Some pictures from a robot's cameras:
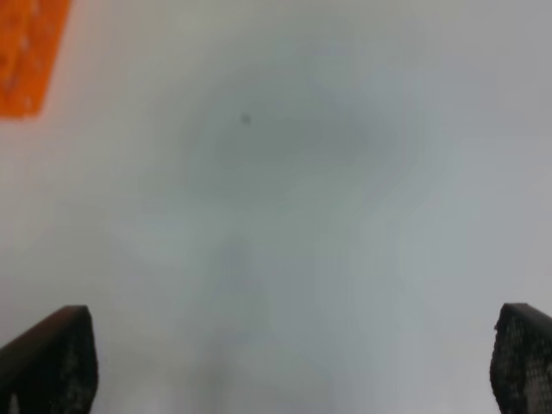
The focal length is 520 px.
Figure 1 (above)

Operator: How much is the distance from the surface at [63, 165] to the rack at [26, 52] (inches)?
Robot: 3.4
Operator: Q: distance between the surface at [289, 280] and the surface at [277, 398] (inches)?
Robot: 3.0
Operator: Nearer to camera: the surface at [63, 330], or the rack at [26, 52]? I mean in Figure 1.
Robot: surface at [63, 330]
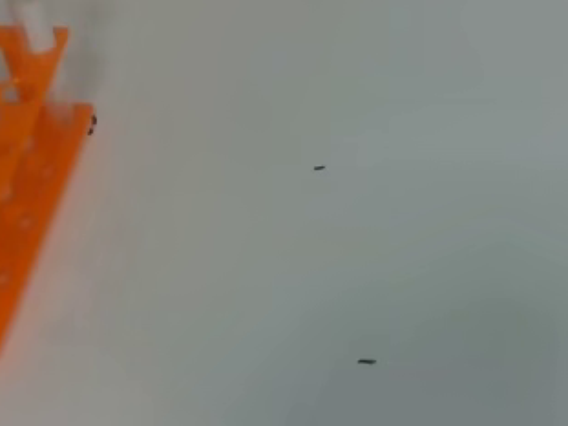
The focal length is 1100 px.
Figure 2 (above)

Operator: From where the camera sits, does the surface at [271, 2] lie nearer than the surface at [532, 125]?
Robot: No
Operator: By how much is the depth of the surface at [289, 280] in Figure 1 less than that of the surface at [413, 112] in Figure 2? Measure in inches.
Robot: 8.5
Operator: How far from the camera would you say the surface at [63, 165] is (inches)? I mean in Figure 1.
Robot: 15.7
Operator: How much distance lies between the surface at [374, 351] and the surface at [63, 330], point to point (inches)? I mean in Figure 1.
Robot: 10.4
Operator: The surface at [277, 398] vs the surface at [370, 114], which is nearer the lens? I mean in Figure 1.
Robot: surface at [277, 398]
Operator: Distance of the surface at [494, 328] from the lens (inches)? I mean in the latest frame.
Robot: 18.3
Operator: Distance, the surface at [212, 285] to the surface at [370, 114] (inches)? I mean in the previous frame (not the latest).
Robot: 7.2
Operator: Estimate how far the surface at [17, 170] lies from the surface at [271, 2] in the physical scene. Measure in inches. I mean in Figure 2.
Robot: 8.0
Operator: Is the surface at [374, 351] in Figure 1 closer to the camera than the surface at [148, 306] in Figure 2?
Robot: Yes
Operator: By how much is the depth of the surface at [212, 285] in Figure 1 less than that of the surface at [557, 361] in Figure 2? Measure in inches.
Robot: 3.6
